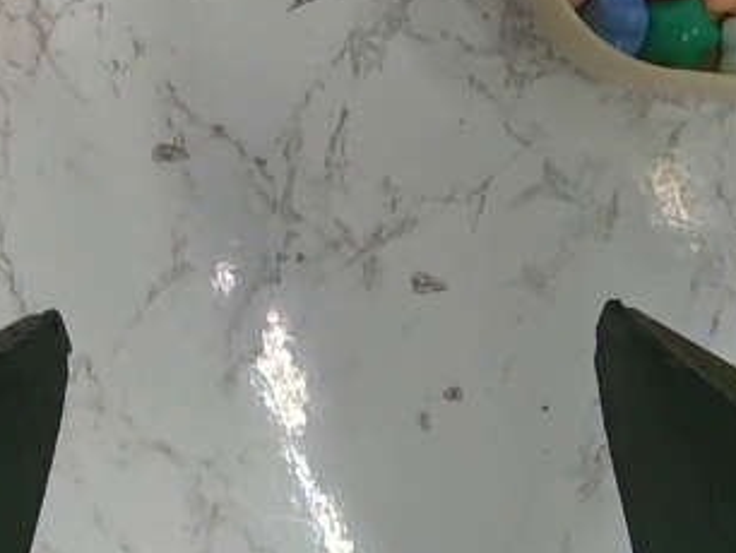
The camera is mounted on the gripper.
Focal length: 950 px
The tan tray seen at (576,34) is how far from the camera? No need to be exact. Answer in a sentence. In camera coordinates, the tan tray seen at (576,34) has a depth of 24 centimetres.
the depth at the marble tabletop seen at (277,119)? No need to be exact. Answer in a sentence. The picture puts the marble tabletop seen at (277,119) at a depth of 28 centimetres.
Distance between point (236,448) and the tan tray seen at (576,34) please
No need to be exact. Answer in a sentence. The segment joining point (236,448) and the tan tray seen at (576,34) has a length of 15 centimetres.
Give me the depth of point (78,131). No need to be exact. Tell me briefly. Point (78,131) is at a depth of 28 centimetres.
